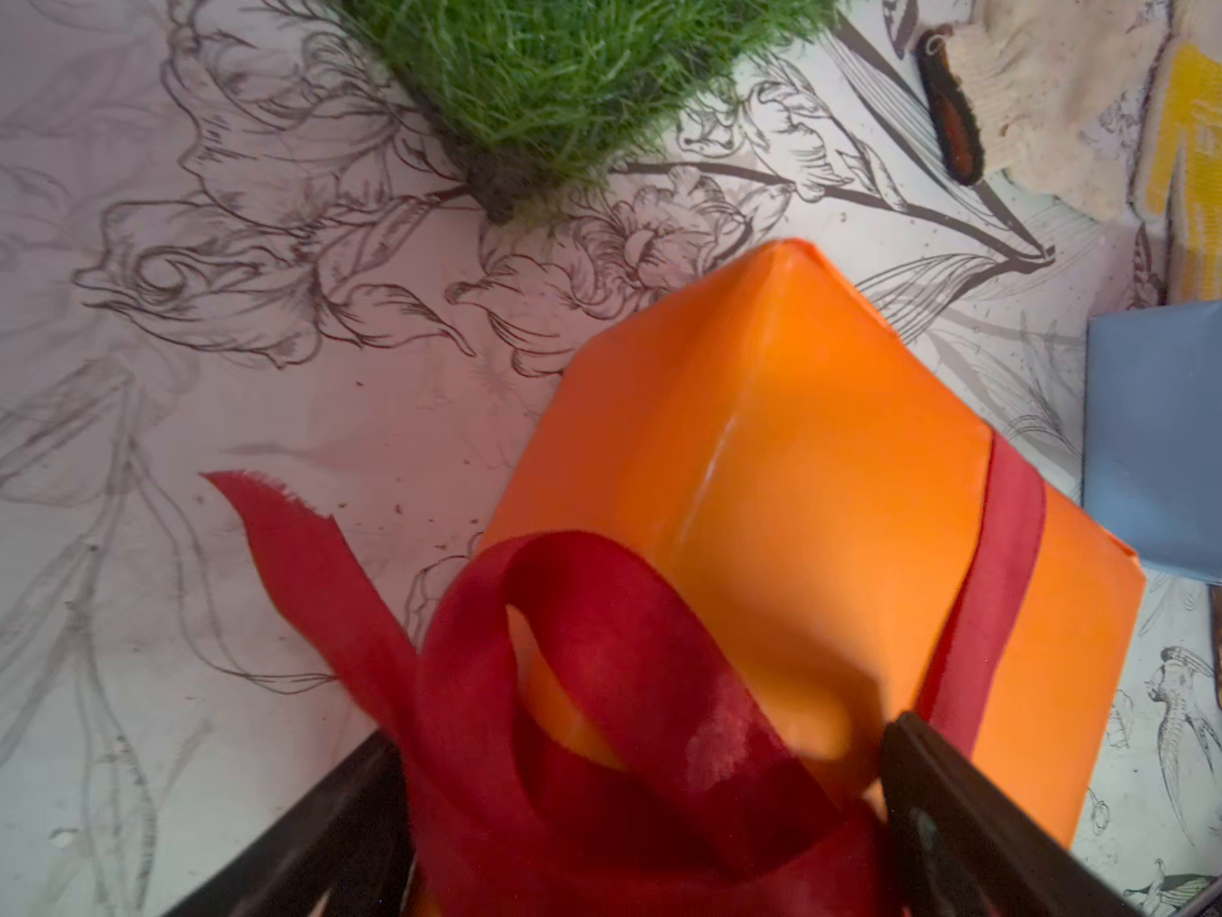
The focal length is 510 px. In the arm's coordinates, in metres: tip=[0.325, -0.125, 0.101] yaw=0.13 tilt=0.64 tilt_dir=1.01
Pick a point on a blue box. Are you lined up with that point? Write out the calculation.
Blue box: pixel (1220, 436)
Where the gripper would land if lowered vertically: (660, 740)
Offset right in the image ≈ 0.331 m
Offset up in the image ≈ 0.058 m
Image right, in the arm's axes = (cos(yaw), sin(yaw)) = (cos(0.13), sin(0.13)) = (0.992, 0.130)
Image up, in the arm's axes = (-sin(yaw), cos(yaw)) = (-0.130, 0.992)
Move = offset right · image right + offset up · image up = 0.331 · (0.992, 0.130) + 0.058 · (-0.130, 0.992) = (0.321, 0.101) m
New position = tip + move = (0.325, -0.125) + (0.321, 0.101) = (0.646, -0.024) m
Distance to move = √(0.321² + 0.101²) = 0.337 m
Lined up (within 0.02 m)? 0.337 ≥ 0.02, so no
